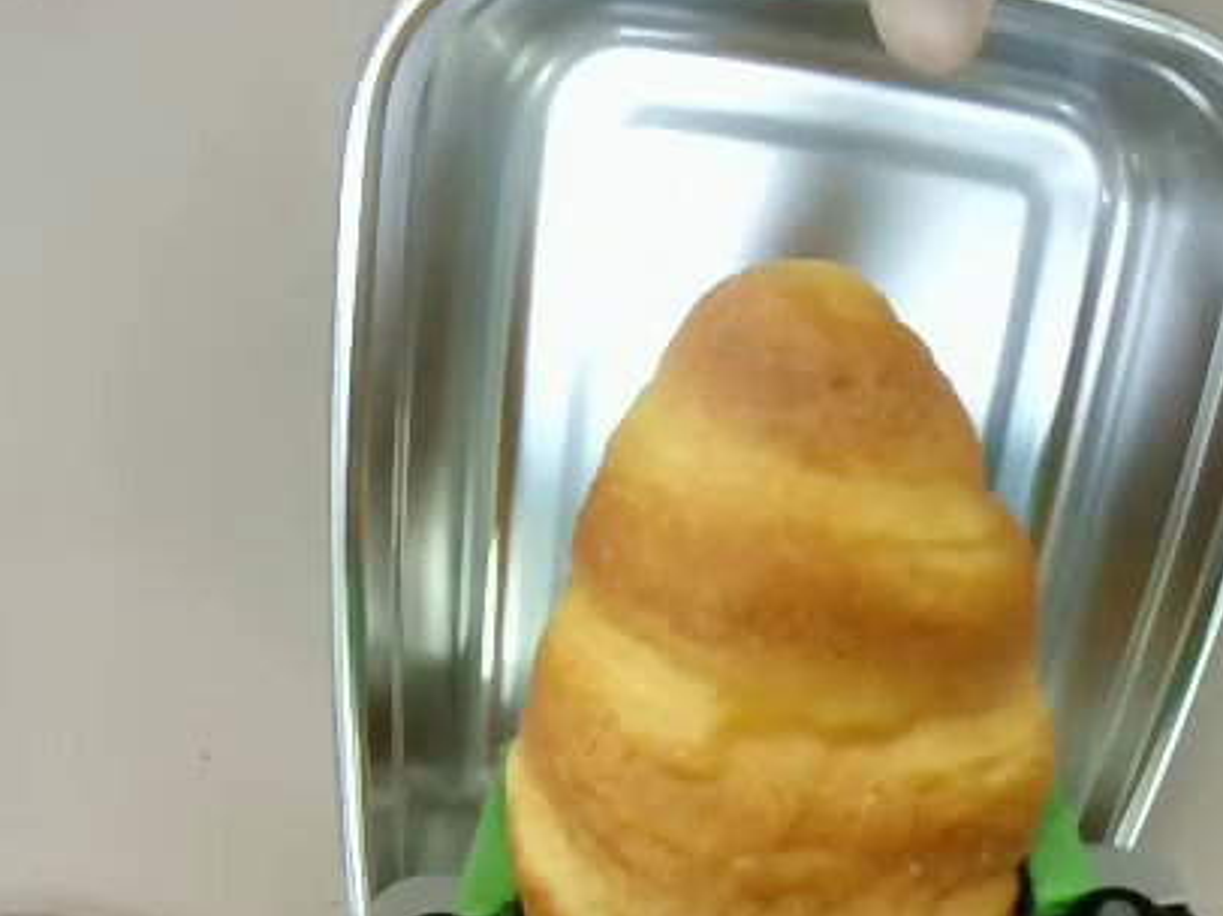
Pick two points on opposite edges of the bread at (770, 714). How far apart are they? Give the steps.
Physical span ~ 5.4 cm
Edge pixels: (538, 658), (1050, 783)
Apparent span = sqrt((1050 - 538)**2 + (783 - 658)**2) = 527 px
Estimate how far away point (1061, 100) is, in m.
0.166
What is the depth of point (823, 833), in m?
0.094
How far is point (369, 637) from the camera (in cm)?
15.9
